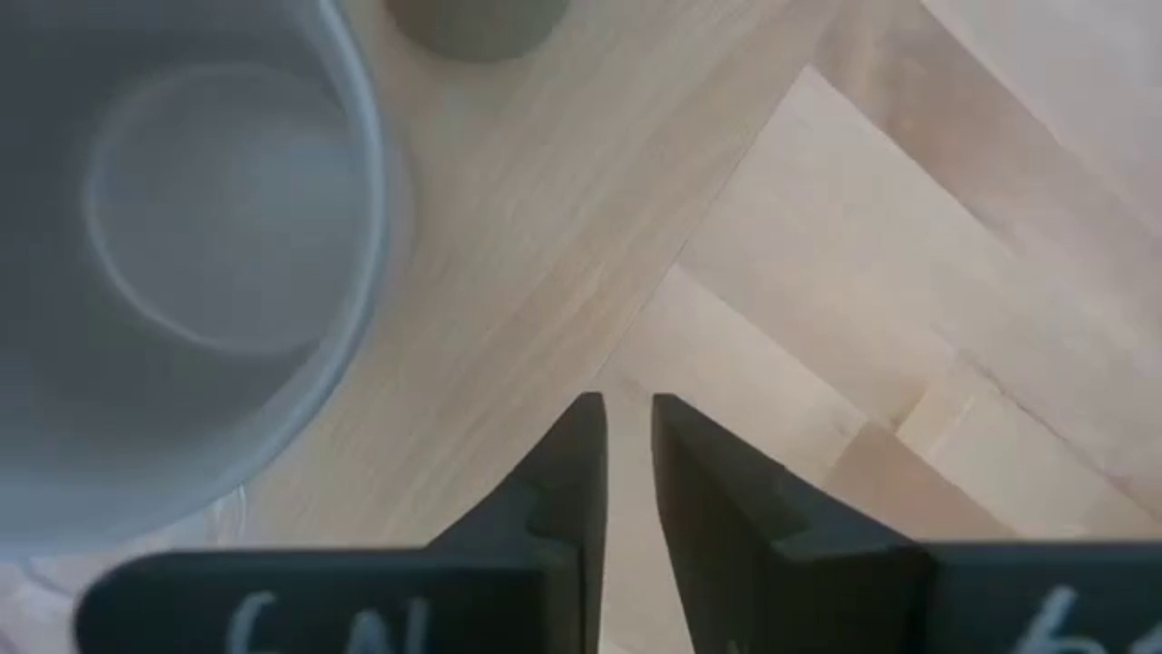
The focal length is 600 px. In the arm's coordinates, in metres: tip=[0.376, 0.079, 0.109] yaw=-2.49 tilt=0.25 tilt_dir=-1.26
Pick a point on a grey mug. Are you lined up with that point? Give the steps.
Grey mug: at (173, 255)
Going straight down, the gripper lands at: (596, 356)
Offset right in the picture ≈ -0.121 m
Offset up in the picture ≈ 0.032 m
Picture right, in the arm's axes = (cos(yaw), sin(yaw)) = (cos(-2.49), sin(-2.49)) = (-0.795, -0.606)
Picture up, in the arm's axes = (-sin(yaw), cos(yaw)) = (0.606, -0.795)
Move = offset right × picture right + offset up × picture up = -0.121 × (-0.795, -0.606) + 0.032 × (0.606, -0.795) = (0.116, 0.048) m
New position = tip + move = (0.376, 0.079) + (0.116, 0.048) = (0.492, 0.127) m
Length of the move = √(0.116² + 0.048²) = 0.126 m
Lined up (within 0.02 m)? 0.126 ≥ 0.02, so no
